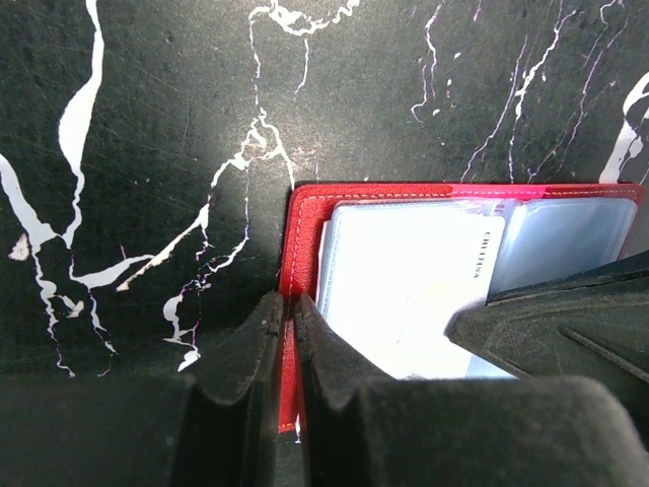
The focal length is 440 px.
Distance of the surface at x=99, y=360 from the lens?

Around 13.3 centimeters

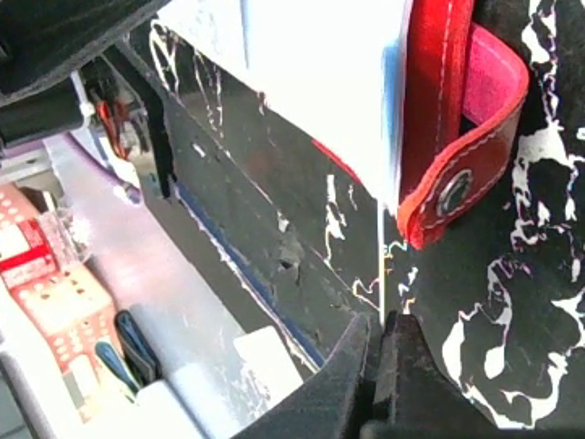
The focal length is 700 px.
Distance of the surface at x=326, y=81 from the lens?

Around 19.5 centimeters

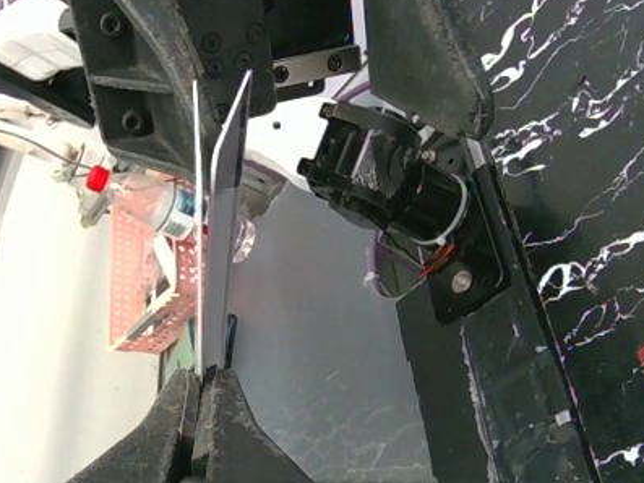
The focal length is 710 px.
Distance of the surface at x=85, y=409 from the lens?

Around 148.4 centimeters

